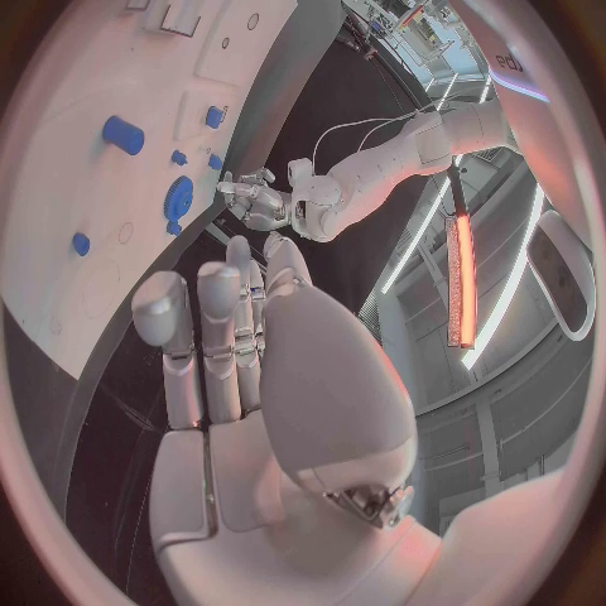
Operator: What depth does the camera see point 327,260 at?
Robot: It's roughly 125cm from the lens.
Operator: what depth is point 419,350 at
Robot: The camera is 263cm from point 419,350.
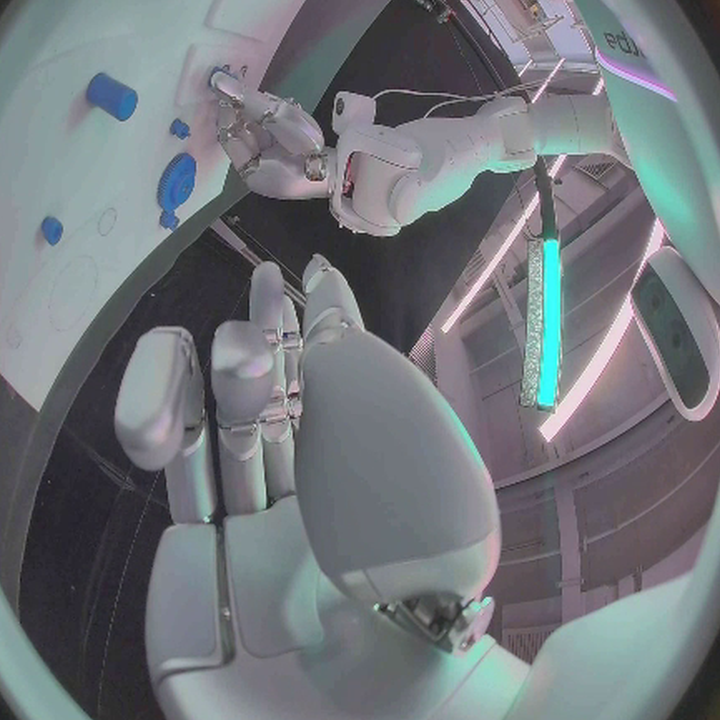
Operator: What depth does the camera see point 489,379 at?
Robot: It's roughly 297cm from the lens.
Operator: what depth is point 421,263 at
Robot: The camera is 125cm from point 421,263.
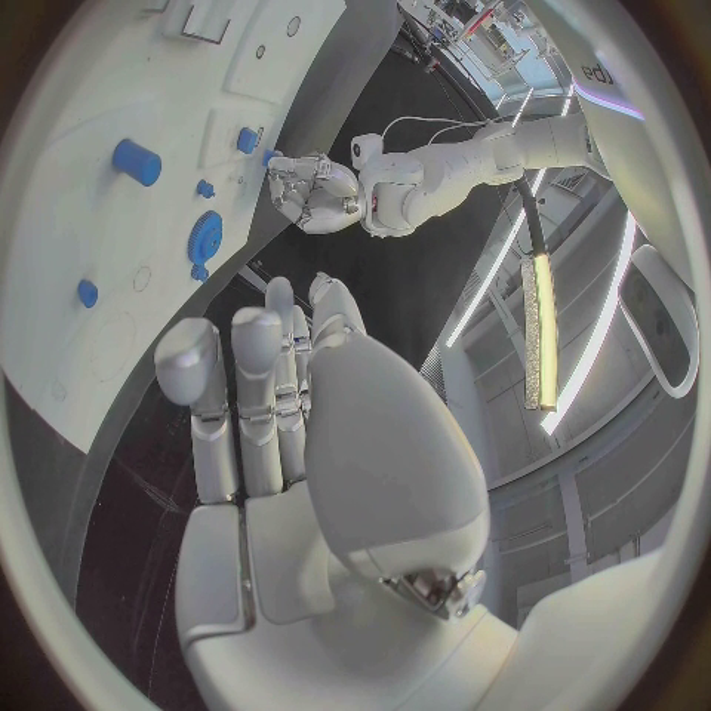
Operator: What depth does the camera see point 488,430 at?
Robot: It's roughly 250cm from the lens.
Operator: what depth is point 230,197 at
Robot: The camera is 23cm from point 230,197.
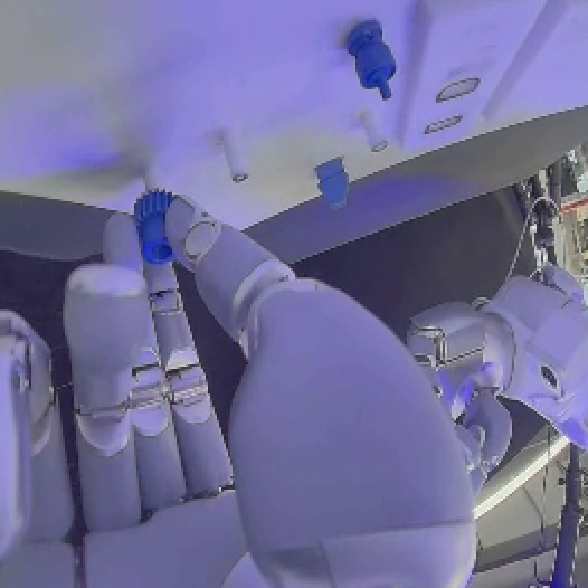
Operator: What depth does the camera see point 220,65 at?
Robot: It's roughly 9cm from the lens.
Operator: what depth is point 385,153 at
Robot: The camera is 22cm from point 385,153.
